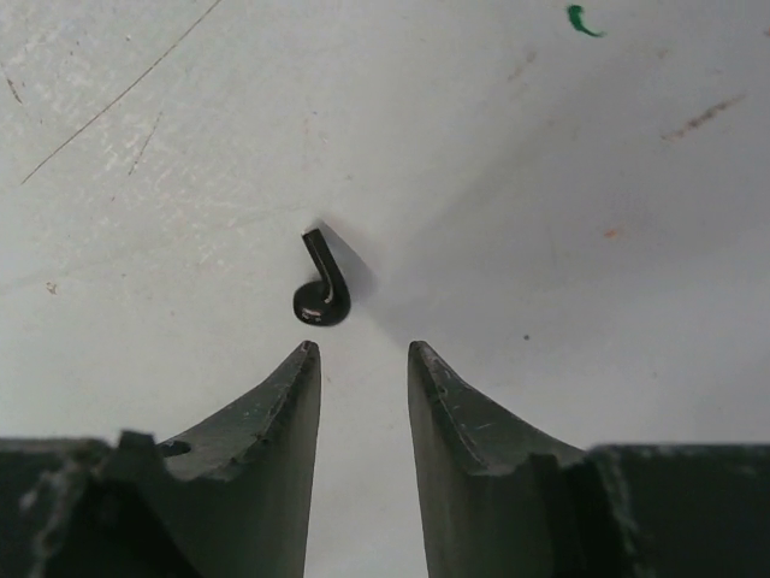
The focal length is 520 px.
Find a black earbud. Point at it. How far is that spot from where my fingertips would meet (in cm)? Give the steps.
Where the fingertips would meet: at (361, 352), depth ≈ 14.9 cm
Black earbud: at (323, 304), depth ≈ 17.1 cm
Ahead = object depth − fingertip depth = 17.1 − 14.9 = 2.2 cm
Right of the fingertips ≈ -1.3 cm
Down from the fingertips ≈ -1.3 cm
Distance = √(ahead² + right² + down²) = √(2.2² + (-1.3)² + (-1.3)²) = 2.9 cm
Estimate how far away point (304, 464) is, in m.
0.106
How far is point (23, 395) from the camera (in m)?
0.193
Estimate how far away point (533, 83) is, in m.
0.145
